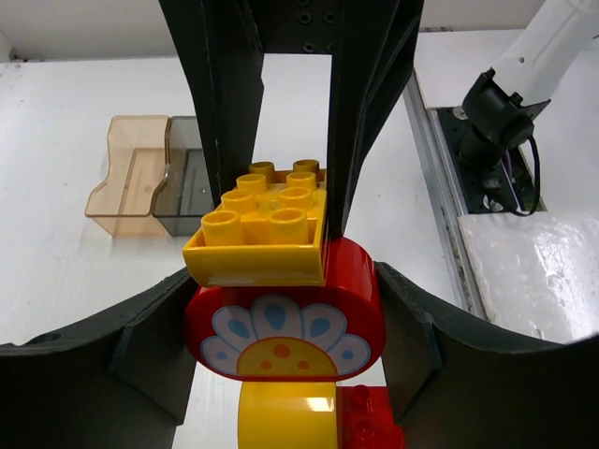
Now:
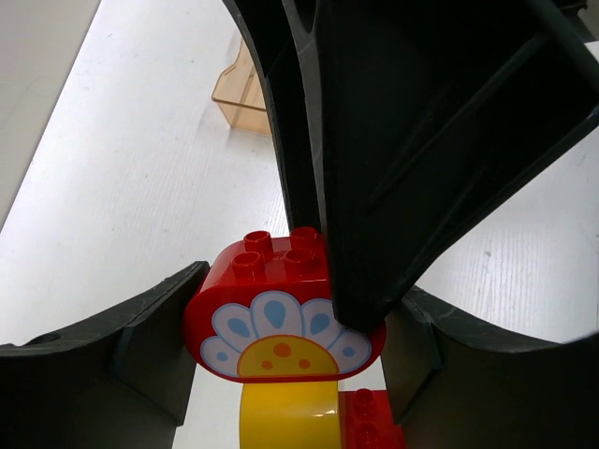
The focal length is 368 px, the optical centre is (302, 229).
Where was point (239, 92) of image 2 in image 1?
[115, 204]
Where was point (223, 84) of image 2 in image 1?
[97, 200]
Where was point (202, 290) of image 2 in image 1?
on the gripper
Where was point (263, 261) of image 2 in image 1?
moved
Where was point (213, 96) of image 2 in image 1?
[87, 213]
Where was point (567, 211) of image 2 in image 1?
[416, 243]
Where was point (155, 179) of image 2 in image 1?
[40, 303]
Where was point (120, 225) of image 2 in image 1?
hidden
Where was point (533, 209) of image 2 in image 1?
[390, 247]
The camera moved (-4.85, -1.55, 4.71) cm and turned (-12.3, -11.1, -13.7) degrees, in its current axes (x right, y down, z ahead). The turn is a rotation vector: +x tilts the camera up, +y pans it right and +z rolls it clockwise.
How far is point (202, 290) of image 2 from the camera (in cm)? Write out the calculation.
Match in image 1: it moves with the camera, so can't triangulate
Estimated depth ≈ 11.0 cm
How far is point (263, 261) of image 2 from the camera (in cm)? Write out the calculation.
Match in image 1: it moved, so can't triangulate
Estimated depth ≈ 11.6 cm
